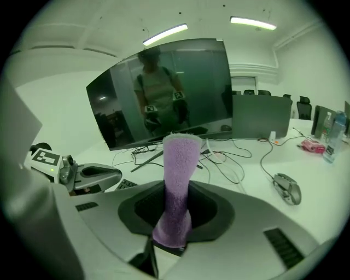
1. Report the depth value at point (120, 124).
0.32m
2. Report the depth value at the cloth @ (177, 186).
0.08m
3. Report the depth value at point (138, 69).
0.22m
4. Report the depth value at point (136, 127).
0.33m
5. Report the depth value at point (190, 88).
0.25m
